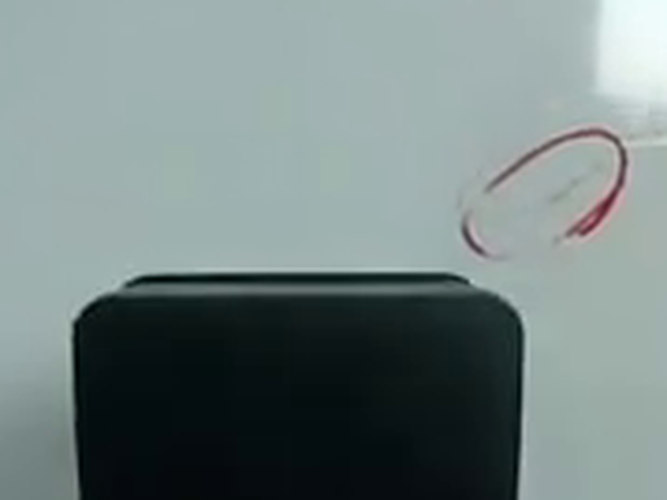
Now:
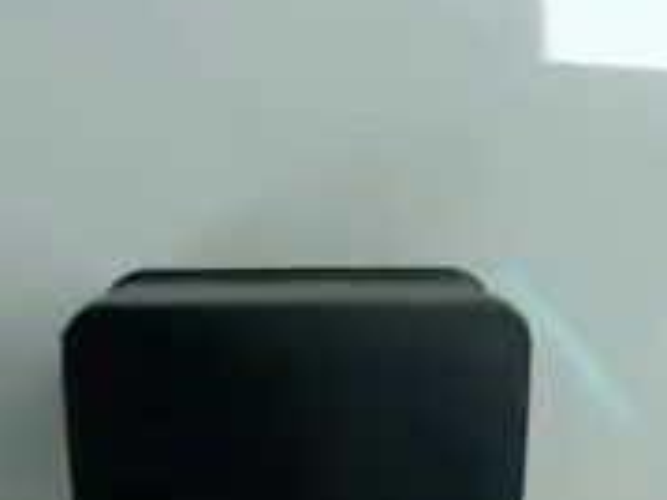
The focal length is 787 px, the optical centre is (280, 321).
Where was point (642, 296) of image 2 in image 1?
out of view
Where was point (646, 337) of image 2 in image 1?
out of view
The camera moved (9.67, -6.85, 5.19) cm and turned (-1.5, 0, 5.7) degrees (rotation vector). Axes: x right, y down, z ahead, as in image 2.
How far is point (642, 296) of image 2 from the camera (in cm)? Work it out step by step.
Same point in image 1: out of view, so can't triangulate
Depth ≈ 10.7 cm
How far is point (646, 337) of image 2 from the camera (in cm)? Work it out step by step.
Same point in image 1: out of view, so can't triangulate
Depth ≈ 10.8 cm
